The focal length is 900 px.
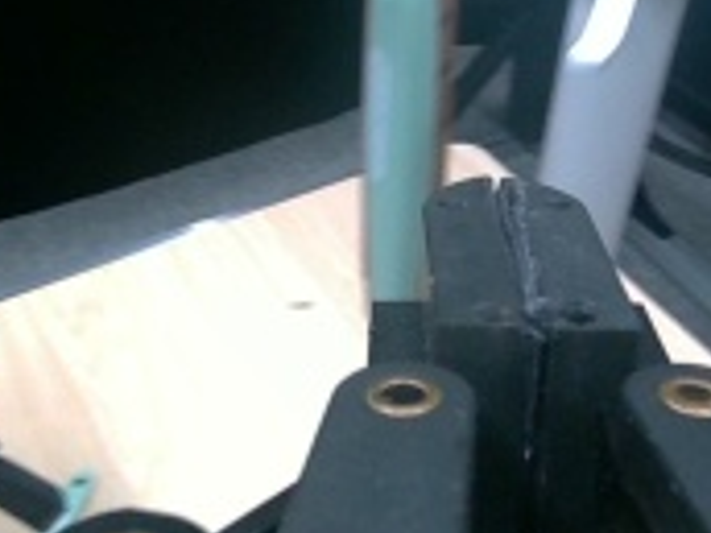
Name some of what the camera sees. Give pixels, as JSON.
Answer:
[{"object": "pale teal-handled utensil", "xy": [398, 92]}]

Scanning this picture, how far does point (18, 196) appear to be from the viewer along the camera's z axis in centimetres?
139.2

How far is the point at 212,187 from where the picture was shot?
5.110 feet

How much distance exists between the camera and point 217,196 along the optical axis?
1545 millimetres

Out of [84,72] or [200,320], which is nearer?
[200,320]

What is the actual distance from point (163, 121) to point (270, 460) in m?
0.969

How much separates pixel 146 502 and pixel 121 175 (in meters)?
0.991

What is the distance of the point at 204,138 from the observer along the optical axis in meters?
1.479

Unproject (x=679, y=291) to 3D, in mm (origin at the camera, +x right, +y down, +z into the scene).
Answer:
(294, 22, 797)

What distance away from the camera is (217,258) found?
68.3 cm

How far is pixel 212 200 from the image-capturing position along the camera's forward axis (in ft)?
5.052

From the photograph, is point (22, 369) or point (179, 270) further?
point (179, 270)

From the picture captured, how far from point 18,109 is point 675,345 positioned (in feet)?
3.359

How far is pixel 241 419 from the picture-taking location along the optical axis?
0.576 metres

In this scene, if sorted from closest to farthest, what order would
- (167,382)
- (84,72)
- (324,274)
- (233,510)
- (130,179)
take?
(233,510)
(167,382)
(324,274)
(84,72)
(130,179)

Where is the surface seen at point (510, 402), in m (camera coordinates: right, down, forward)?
(0.014, 0.012, 0.080)

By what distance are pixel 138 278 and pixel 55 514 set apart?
9.98 inches

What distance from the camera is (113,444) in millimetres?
566
